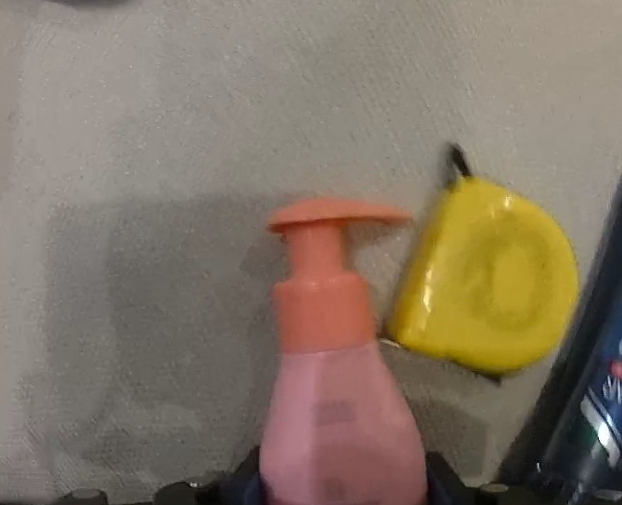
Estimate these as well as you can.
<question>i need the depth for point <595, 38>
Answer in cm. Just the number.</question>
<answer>14.8</answer>
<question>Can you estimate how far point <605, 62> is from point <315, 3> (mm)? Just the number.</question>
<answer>97</answer>
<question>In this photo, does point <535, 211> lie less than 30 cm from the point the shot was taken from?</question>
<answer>yep</answer>
